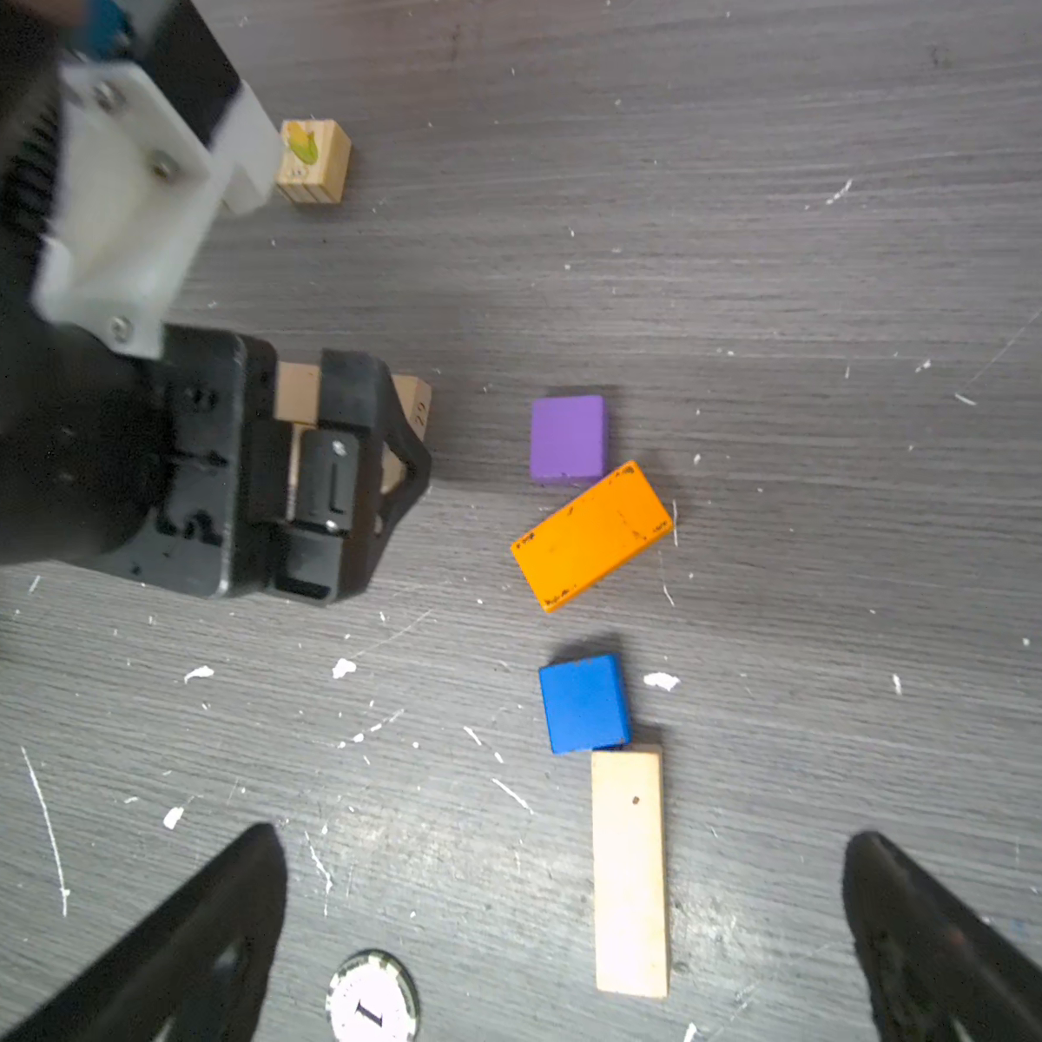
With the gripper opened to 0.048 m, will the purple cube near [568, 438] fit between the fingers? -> Yes
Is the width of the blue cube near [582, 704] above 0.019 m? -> Yes
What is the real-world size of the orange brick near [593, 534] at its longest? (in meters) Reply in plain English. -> Roughly 0.058 m.
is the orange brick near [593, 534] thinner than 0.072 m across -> Yes
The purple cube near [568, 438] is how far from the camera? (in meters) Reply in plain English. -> Around 0.227 m.
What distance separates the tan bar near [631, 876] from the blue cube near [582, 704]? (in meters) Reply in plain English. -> I'd say 0.058 m.
